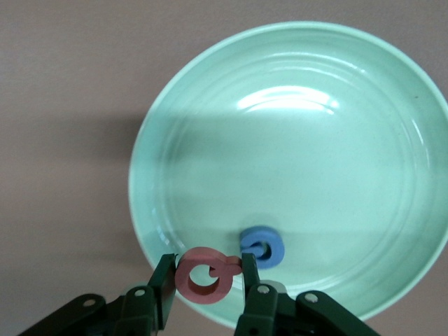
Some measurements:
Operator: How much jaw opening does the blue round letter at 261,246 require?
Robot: About 3.0 centimetres.
